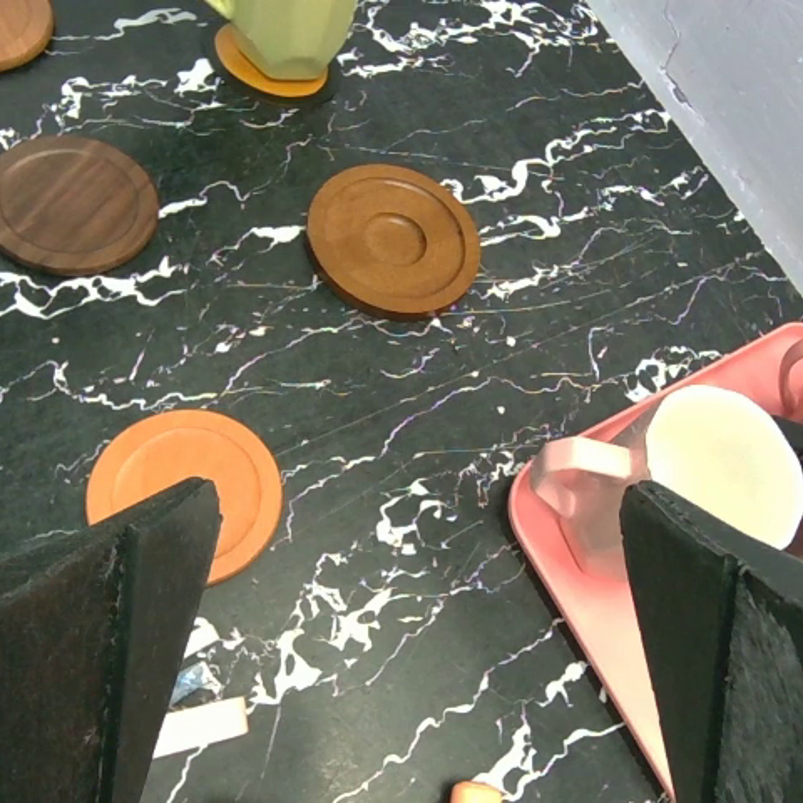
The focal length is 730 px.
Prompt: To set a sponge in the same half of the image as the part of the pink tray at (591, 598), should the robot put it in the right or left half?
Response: right

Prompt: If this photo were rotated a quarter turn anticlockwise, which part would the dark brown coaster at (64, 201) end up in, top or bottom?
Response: bottom

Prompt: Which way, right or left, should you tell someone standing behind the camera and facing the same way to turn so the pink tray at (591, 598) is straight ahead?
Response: right

